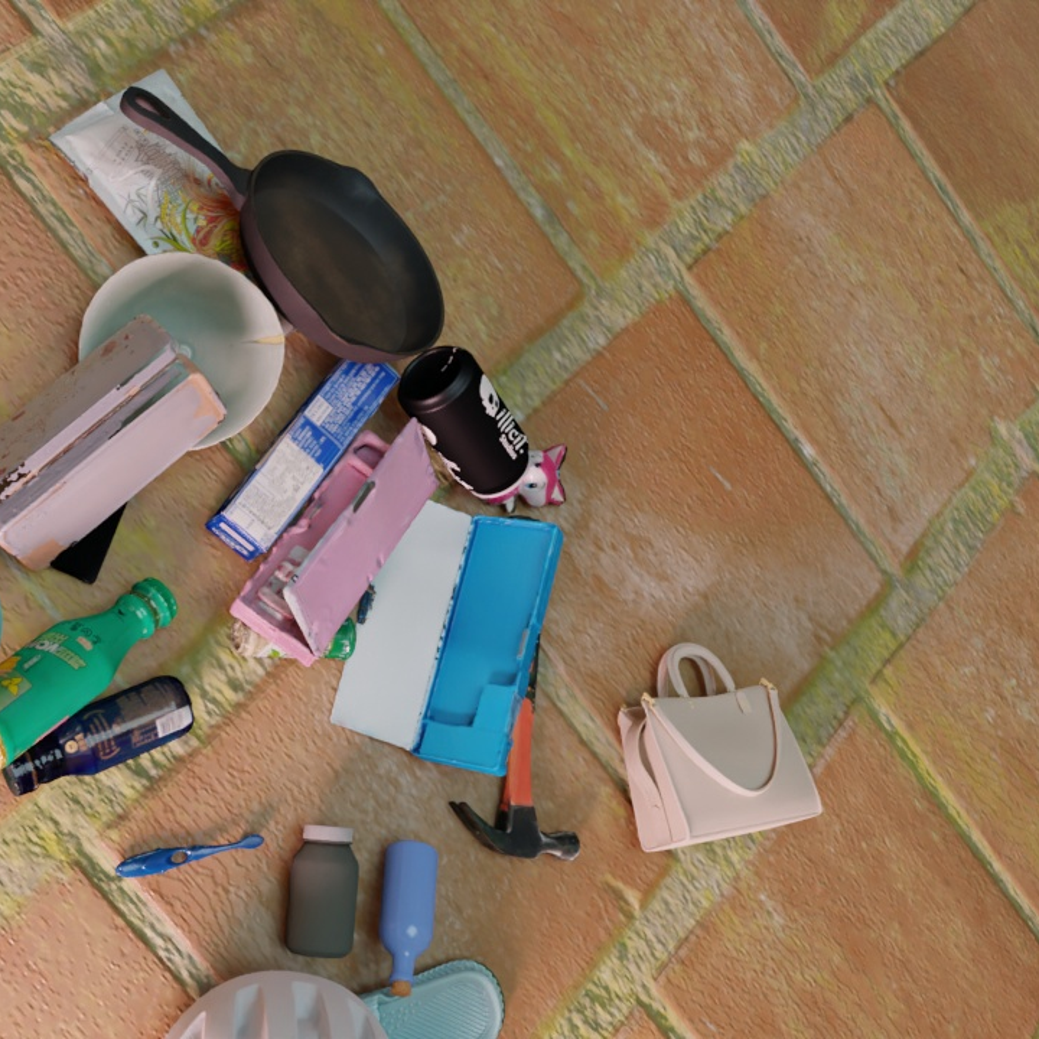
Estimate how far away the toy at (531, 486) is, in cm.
132.3
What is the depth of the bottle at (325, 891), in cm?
114.9
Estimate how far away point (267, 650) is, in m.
1.166
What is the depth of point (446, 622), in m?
1.224
